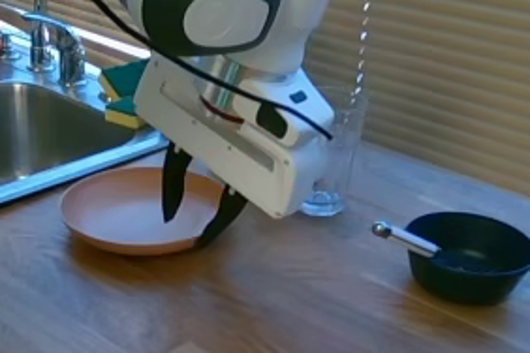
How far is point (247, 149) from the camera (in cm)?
66.5
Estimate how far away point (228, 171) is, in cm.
68.5
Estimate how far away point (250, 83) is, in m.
0.610
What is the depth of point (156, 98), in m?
0.709
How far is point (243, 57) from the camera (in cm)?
59.8
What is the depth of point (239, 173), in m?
0.678
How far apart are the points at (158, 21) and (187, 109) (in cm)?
17.1
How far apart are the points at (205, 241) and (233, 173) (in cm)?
9.4
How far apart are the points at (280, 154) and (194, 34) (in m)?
0.143
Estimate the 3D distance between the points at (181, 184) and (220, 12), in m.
0.252
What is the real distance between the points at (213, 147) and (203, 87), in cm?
6.7
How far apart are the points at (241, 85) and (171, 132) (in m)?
0.119
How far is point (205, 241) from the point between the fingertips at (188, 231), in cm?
3.3
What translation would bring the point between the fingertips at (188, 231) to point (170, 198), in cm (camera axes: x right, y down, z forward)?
-1.9, -3.4, -1.7
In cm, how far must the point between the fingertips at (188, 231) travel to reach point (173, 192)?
4.8
